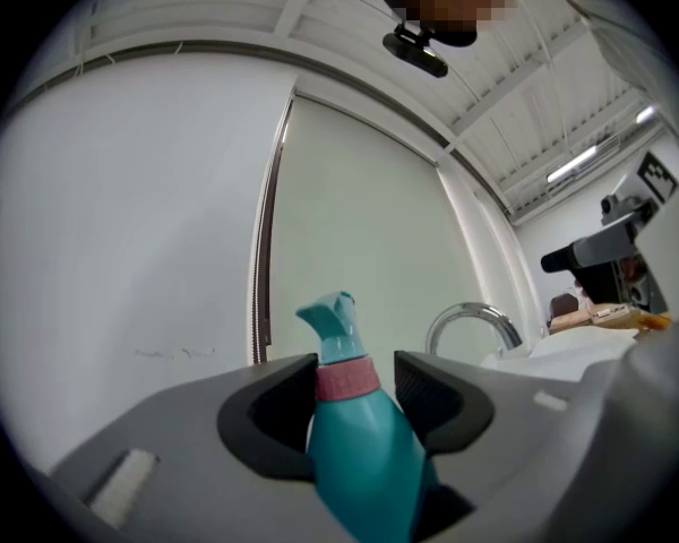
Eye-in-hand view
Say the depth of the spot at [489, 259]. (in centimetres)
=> 103.8 cm
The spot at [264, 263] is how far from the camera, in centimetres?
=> 37.3 cm
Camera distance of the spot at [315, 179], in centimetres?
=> 57.2 cm
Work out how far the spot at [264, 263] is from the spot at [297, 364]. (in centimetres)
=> 32.8 cm
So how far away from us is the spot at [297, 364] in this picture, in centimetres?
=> 8.8 cm
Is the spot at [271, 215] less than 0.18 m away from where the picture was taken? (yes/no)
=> no
